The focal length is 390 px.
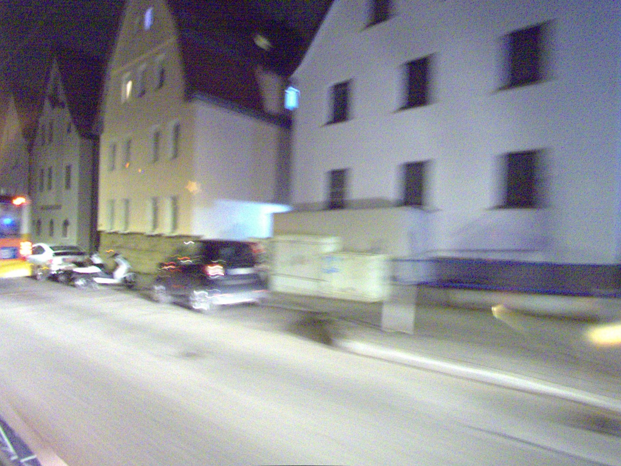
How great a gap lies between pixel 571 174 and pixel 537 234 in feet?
5.00

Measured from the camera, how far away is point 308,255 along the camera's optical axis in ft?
34.1

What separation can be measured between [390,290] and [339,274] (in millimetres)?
1289

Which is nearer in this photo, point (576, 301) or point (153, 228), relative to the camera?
point (576, 301)

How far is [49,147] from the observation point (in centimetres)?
2518

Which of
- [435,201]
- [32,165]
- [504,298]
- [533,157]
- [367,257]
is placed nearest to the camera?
[504,298]

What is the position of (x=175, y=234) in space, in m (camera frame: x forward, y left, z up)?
(16.15, 5.68, -0.05)

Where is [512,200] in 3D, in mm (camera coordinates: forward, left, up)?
(10129, -5250, 822)

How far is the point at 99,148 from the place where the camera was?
20.8 meters

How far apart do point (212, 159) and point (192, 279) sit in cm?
853

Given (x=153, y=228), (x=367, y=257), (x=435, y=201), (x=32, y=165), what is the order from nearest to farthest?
(x=367, y=257), (x=435, y=201), (x=153, y=228), (x=32, y=165)

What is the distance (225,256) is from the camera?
8.18 m

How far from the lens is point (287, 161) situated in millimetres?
18761

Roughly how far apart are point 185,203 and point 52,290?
5336 mm

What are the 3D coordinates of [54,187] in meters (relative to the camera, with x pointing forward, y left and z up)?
(24.27, 16.23, 2.79)

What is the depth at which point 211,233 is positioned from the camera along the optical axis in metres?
15.6

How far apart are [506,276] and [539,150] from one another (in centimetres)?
321

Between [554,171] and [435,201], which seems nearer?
[554,171]

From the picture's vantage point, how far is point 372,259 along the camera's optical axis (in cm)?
909

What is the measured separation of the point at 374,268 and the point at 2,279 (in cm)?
1122

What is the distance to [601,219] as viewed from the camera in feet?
28.9

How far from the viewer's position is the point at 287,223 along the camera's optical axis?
12626mm

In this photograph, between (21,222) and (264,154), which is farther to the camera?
(264,154)
